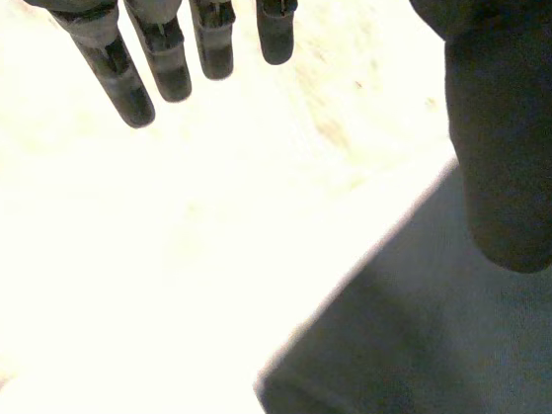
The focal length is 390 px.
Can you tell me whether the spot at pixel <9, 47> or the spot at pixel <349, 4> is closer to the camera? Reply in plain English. The spot at pixel <9, 47> is nearer.
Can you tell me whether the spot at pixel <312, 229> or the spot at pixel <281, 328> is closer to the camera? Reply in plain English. The spot at pixel <281, 328> is nearer.
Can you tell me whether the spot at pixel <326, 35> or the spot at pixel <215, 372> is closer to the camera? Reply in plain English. The spot at pixel <215, 372> is nearer.
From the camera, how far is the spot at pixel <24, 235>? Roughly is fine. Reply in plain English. It's 51 cm away.
